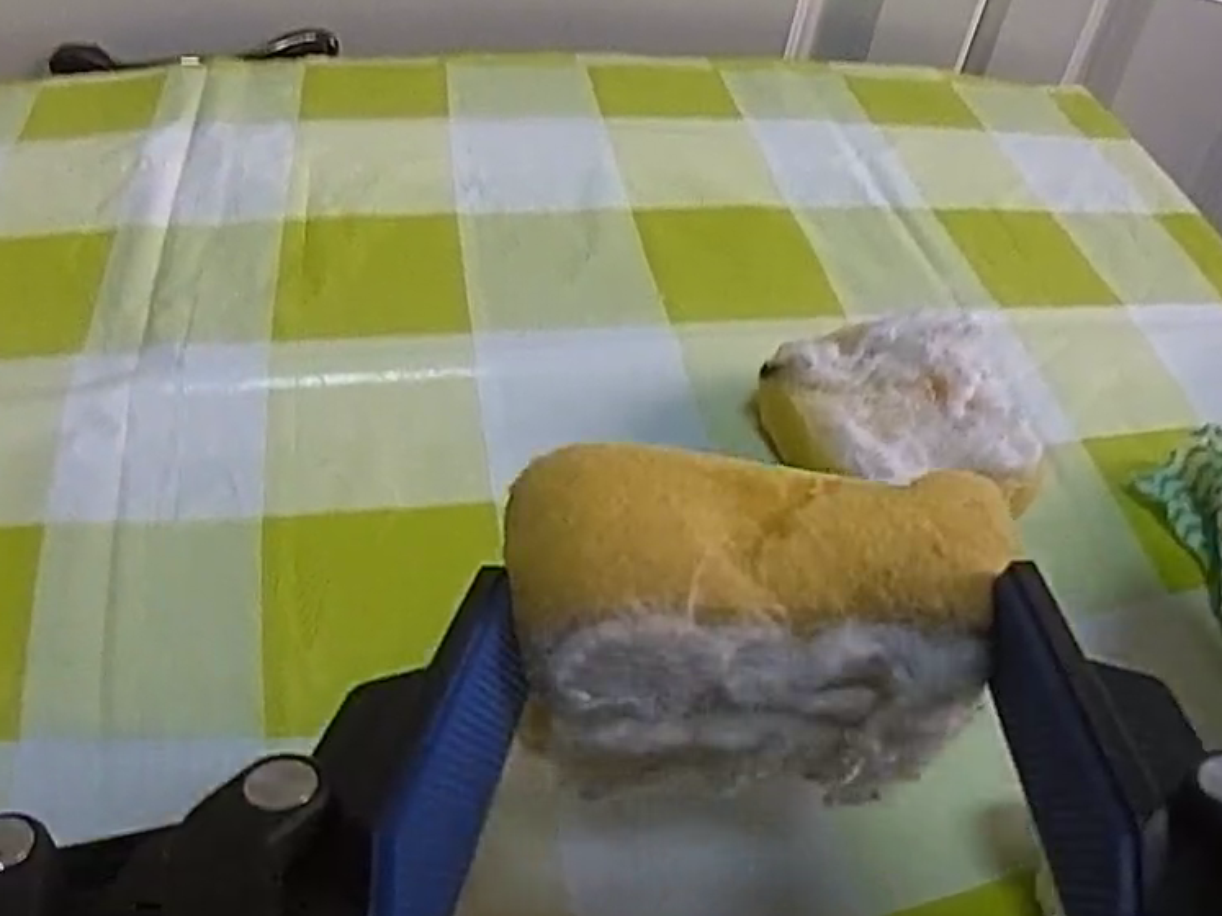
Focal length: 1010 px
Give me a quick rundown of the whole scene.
A gripper with blue-faced jaws is holding a worn yellow and white spongy piece over a table with a green and white checked cover. A similar piece lies just behind it, and a teal textured item pokes in at the right edge. Most of the left side of the table is clear, with a dark object at the far edge.
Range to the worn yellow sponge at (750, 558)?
11.5 centimeters.
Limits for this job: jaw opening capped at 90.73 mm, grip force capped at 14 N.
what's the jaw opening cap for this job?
The jaw opening is capped at 90.73 mm.
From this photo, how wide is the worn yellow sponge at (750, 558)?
5.5 centimeters.
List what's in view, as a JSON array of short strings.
["gripper jaws", "worn yellow and white spongy piece in the jaws", "second worn yellow and white piece", "green and white checked tablecloth", "teal textured fabric-like item", "dark object at the far table edge"]
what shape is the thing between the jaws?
It's roughly a rectangular block with rounded corners and a slightly uneven top edge.
